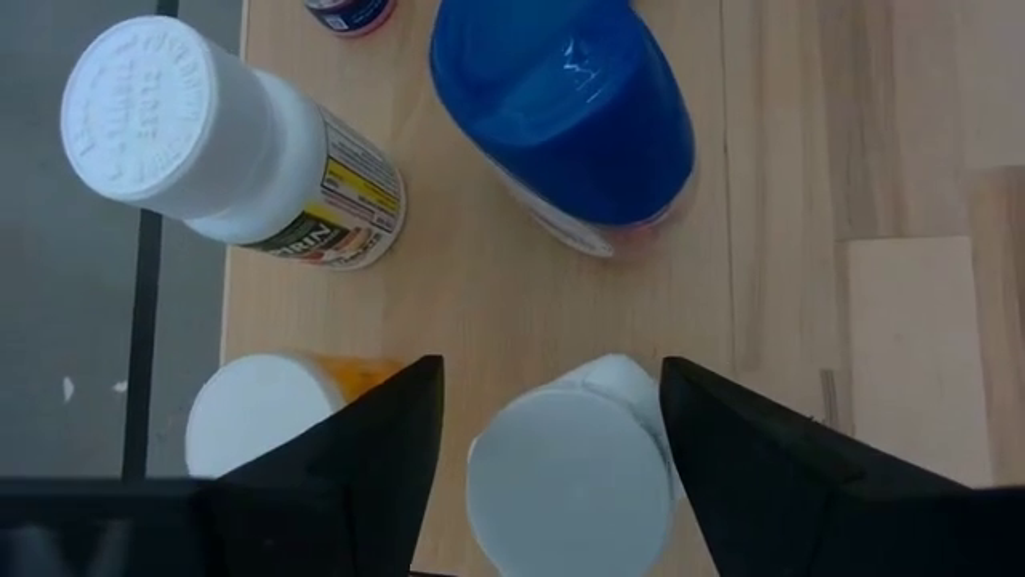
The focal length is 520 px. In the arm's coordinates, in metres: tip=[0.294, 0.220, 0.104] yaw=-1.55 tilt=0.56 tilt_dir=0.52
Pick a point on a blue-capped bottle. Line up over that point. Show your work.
Blue-capped bottle: pixel (569, 111)
Going straight down, the gripper lands at: (563, 383)
Gap right in the image ≈ 0.006 m
Gap up in the image ≈ 0.049 m
Image right, in the arm's axes = (cos(yaw), sin(yaw)) = (cos(-1.55), sin(-1.55)) = (0.021, -1.000)
Image up, in the arm's axes = (-sin(yaw), cos(yaw)) = (1.000, 0.021)
Move = gap right * image right + gap up * image up = 0.006 * (0.021, -1.000) + 0.049 * (1.000, 0.021) = (0.049, -0.005) m
Goal = tip + move = (0.294, 0.220) + (0.049, -0.005) = (0.343, 0.215) m
Length of the move = sqrt(0.049^2 + (-0.005)^2) = 0.049 m
Lined up to begin with (within 0.02 m)? 0.049 >= 0.02, so no
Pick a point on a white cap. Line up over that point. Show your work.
White cap: pixel (265, 412)
Going straight down, the gripper lands at: (563, 383)
Gap right in the image ≈ -0.077 m
Gap up in the image ≈ -0.008 m
Image right, in the arm's axes = (cos(yaw), sin(yaw)) = (cos(-1.55), sin(-1.55)) = (0.021, -1.000)
Image up, in the arm's axes = (-sin(yaw), cos(yaw)) = (1.000, 0.021)
Move = gap right * image right + gap up * image up = -0.077 * (0.021, -1.000) + (-0.008) * (1.000, 0.021) = (-0.010, 0.077) m
Goal = tip + move = (0.294, 0.220) + (-0.010, 0.077) = (0.284, 0.297) m
Length of the move = sqrt((-0.010)^2 + 0.077^2) = 0.078 m
Lined up to begin with (within 0.02 m)? 0.078 >= 0.02, so no
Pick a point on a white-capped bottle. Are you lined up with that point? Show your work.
White-capped bottle: pixel (569, 480)
Going straight down, the gripper lands at: (563, 383)
Gap right in the image ≈ 0.003 m
Gap up in the image ≈ -0.017 m
Image right, in the arm's axes = (cos(yaw), sin(yaw)) = (cos(-1.55), sin(-1.55)) = (0.021, -1.000)
Image up, in the arm's axes = (-sin(yaw), cos(yaw)) = (1.000, 0.021)
Move = gap right * image right + gap up * image up = 0.003 * (0.021, -1.000) + (-0.017) * (1.000, 0.021) = (-0.017, -0.003) m
Goal = tip + move = (0.294, 0.220) + (-0.017, -0.003) = (0.277, 0.217) m
Length of the move = sqrt((-0.017)^2 + (-0.003)^2) = 0.017 m
Lined up (within 0.02 m)? 0.017 < 0.02, so yes
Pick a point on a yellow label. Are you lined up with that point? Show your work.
Yellow label: pixel (362, 188)
Going straight down, the gripper lands at: (563, 383)
Gap right in the image ≈ -0.073 m
Gap up in the image ≈ 0.061 m
Image right, in the arm's axes = (cos(yaw), sin(yaw)) = (cos(-1.55), sin(-1.55)) = (0.021, -1.000)
Image up, in the arm's axes = (-sin(yaw), cos(yaw)) = (1.000, 0.021)
Move = gap right * image right + gap up * image up = -0.073 * (0.021, -1.000) + 0.061 * (1.000, 0.021) = (0.059, 0.074) m
Goal = tip + move = (0.294, 0.220) + (0.059, 0.074) = (0.353, 0.294) m
Length of the move = sqrt(0.059^2 + 0.074^2) = 0.095 m
Lined up (within 0.02 m)? 0.095 >= 0.02, so no
